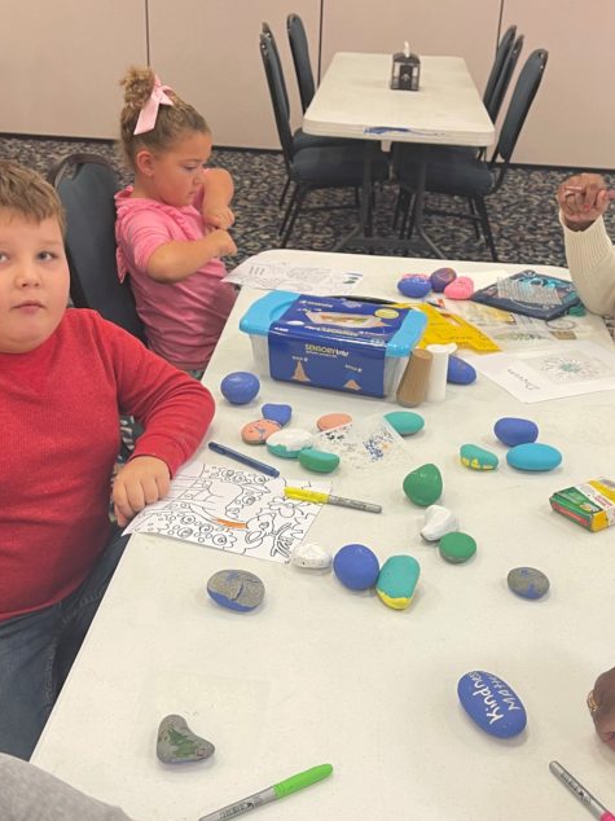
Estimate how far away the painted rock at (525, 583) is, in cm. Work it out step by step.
Edge pixels: (506, 583), (550, 583)
Real size ≈ 5.2 cm
Size in the image = 550 - 506 = 44 px
Focal length ≈ 930 px
Depth = focal length × real size / size in the image = 930 × 5.2 / 44 = 109.9 cm
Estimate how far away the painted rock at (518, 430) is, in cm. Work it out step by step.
Edge pixels: (493, 432), (538, 432)
Real size ≈ 7.0 cm
Size in the image = 538 - 493 = 45 px
Depth = focal length × real size / size in the image = 930 × 7.0 / 45 = 144.7 cm
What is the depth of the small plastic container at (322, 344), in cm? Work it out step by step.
Edge pixels: (239, 321), (412, 352)
Real size ≈ 29.5 cm
Size in the image = √((412 - 239)² + (352 - 321)²) = 176 px
Depth = focal length × real size / size in the image = 930 × 29.5 / 176 = 155.9 cm
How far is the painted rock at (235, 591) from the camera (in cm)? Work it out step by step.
Edge pixels: (206, 591), (265, 591)
Real size ≈ 6.7 cm
Size in the image = 265 - 206 = 59 px
Depth = focal length × real size / size in the image = 930 × 6.7 / 59 = 105.6 cm
